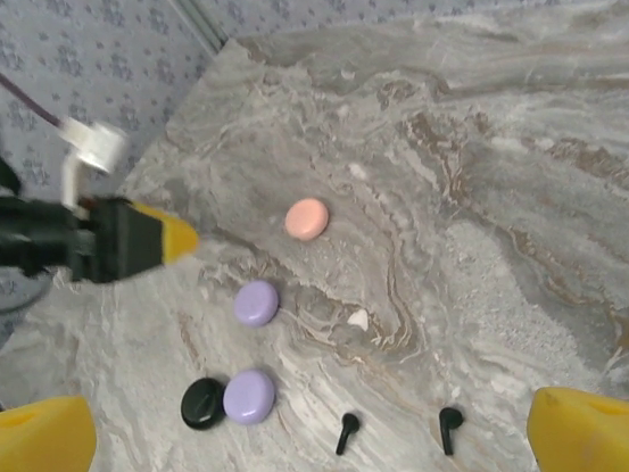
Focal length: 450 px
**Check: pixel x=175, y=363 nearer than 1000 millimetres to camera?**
Yes

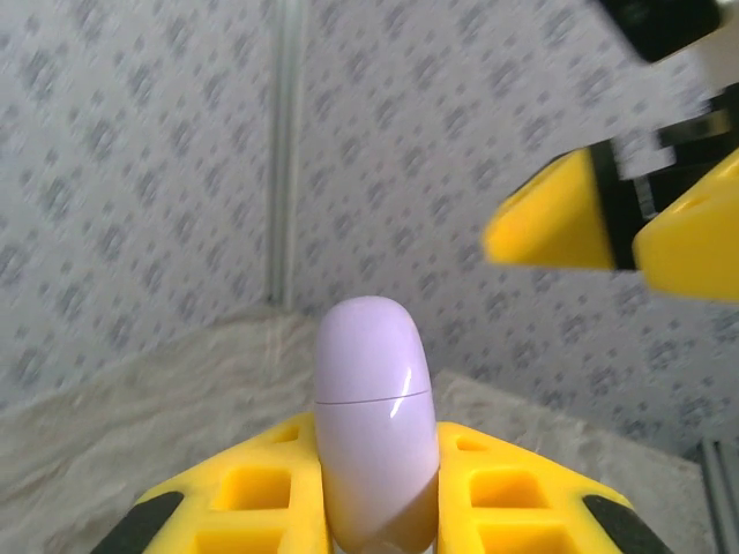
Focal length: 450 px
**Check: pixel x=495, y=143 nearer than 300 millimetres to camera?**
No

